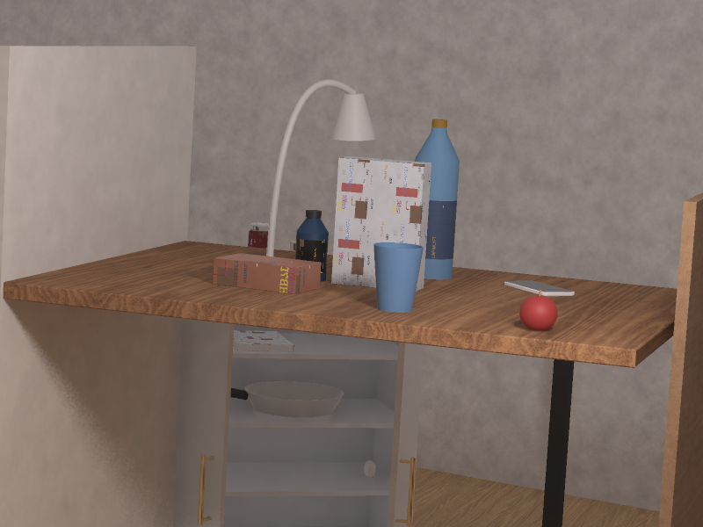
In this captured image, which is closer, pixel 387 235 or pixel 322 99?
pixel 387 235

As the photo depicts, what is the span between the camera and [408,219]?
3.810 meters

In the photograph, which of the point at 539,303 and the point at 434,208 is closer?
the point at 539,303

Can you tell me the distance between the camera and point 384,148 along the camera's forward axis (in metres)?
6.616

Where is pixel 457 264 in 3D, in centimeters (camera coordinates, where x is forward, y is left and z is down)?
(651.6, -33.7, 0.4)

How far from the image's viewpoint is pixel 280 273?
370.2 centimetres

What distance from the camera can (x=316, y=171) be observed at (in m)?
6.750

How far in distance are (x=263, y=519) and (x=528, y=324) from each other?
183.1 centimetres

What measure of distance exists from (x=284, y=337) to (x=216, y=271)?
111.9 cm

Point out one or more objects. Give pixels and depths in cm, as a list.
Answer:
- cup [396, 275]: 352.8 cm
- box [378, 214]: 382.5 cm

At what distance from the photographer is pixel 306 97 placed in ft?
13.114

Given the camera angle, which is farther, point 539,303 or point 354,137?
point 354,137

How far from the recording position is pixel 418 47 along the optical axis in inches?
256.88

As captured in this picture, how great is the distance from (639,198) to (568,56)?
490 mm

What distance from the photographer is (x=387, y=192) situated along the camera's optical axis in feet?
12.519

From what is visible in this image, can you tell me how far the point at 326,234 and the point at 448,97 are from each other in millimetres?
2670

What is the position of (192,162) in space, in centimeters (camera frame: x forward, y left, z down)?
(699.6, 54.5, -34.4)

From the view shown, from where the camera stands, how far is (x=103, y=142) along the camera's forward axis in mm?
3973
